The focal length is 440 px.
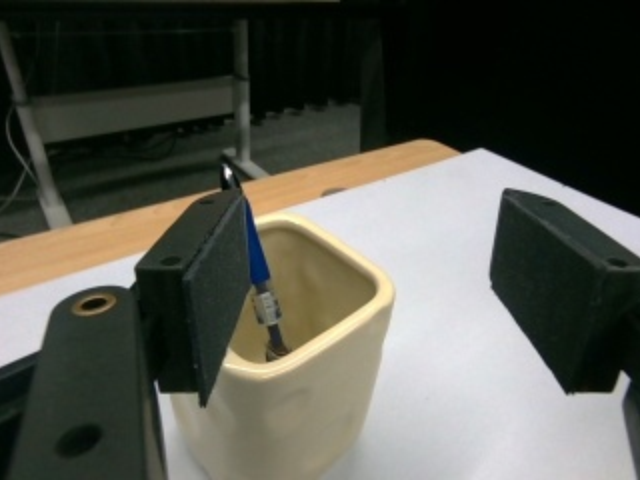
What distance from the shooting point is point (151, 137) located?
213.1 cm

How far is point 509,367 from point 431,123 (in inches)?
48.85

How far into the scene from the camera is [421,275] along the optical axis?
363 mm

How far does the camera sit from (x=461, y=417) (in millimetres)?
253

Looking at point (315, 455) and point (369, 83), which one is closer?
point (315, 455)

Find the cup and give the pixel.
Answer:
(295, 343)

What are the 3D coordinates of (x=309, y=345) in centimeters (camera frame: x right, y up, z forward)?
(-0.4, -3.6, 15.1)

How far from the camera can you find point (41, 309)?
0.989 ft

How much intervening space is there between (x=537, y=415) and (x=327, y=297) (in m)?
0.15

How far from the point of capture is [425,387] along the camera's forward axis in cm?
27.0

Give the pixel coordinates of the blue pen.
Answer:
(257,271)

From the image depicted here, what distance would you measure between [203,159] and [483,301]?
1839 mm

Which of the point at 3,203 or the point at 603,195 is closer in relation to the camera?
the point at 603,195

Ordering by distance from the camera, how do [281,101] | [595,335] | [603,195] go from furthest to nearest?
[281,101], [603,195], [595,335]

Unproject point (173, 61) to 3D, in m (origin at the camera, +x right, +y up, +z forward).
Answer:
(-0.642, 0.786, 1.932)

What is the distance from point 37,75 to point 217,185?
74.7 cm

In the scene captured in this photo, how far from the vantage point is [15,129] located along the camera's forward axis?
4.899 ft

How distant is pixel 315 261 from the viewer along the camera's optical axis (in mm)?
214

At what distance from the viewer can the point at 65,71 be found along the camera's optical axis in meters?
1.69
